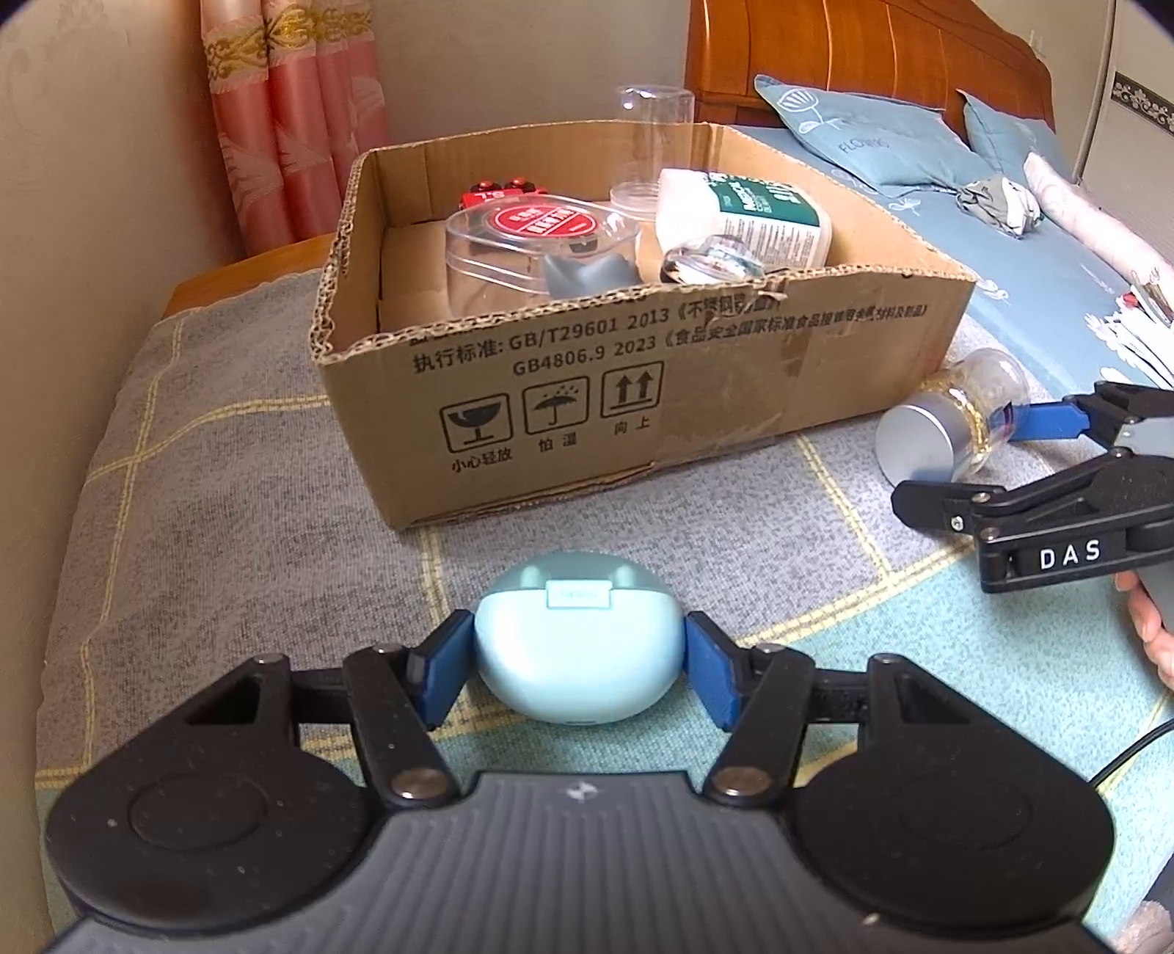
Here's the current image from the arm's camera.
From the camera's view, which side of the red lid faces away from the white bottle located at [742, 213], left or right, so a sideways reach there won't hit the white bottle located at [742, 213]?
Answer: Left
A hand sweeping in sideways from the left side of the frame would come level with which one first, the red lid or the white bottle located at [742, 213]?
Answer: The red lid
